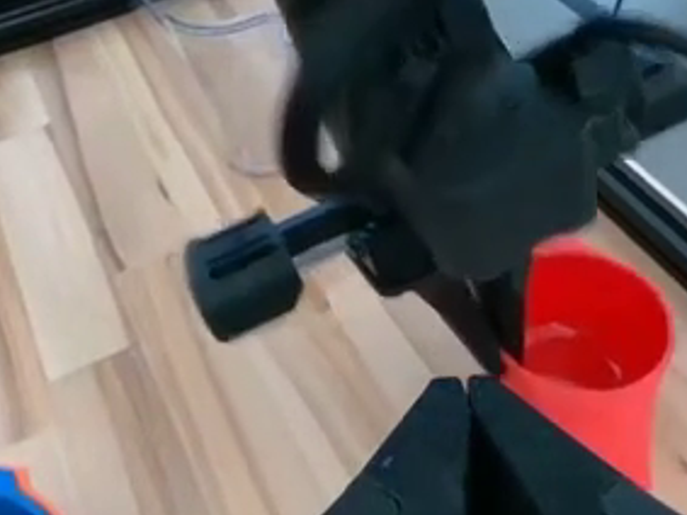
### The spot at pixel (576, 144) and the spot at pixel (222, 472): which of them is farther from the lens?
The spot at pixel (222, 472).

### distance from camera to the spot at pixel (593, 195) in mm?
Approx. 214 millimeters.

### How far from the camera would you say the spot at pixel (129, 336) is in mm?
Approx. 406 millimeters.

### I want to know how far the spot at pixel (222, 472) is from the spot at pixel (576, 144). Give it in mm.
Approx. 223 millimeters.

### How far is the spot at pixel (309, 1) from me, looking through this camera in mm?
Approx. 221 millimeters.

### Next: the spot at pixel (64, 341) or the spot at pixel (564, 504), which is closer to the camera?
The spot at pixel (564, 504).

### Estimate how far the spot at pixel (309, 1) lies from the spot at pixel (64, 341) in the physical scene. Give it in mm.
Approx. 255 millimeters.

